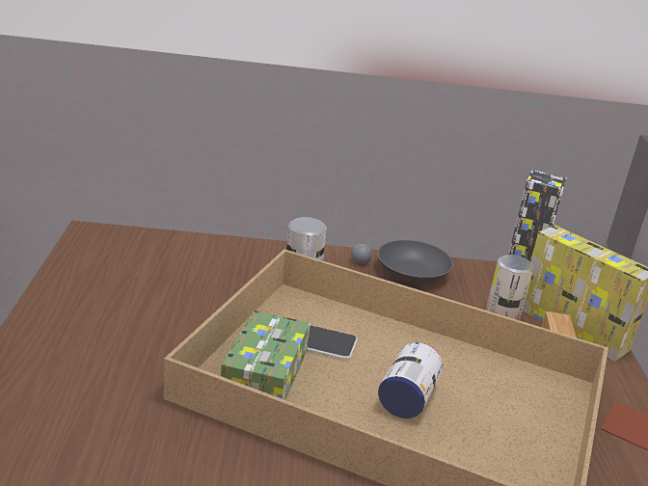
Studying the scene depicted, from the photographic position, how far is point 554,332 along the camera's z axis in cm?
129.2

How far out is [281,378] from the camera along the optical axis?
1124 mm

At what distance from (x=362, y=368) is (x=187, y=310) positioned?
33.4 centimetres

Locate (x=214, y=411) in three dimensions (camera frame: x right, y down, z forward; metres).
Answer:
(-0.160, 0.246, 1.119)

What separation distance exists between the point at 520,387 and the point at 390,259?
1.402ft

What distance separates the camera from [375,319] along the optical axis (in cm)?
140.0

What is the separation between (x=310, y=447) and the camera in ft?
3.514

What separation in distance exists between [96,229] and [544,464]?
995mm

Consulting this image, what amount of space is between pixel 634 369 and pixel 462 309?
0.327 m

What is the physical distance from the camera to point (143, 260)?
150.3 cm

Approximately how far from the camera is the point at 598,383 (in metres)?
1.175

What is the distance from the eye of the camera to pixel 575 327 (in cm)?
140.8

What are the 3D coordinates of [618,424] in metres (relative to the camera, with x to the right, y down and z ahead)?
(0.466, 0.288, 1.207)

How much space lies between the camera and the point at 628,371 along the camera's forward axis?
134.3 centimetres

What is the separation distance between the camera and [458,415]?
46.67 inches

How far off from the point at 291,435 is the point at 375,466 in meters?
0.126

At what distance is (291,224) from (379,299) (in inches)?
8.85

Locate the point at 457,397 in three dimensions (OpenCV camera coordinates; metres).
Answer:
(0.214, 0.248, 1.223)
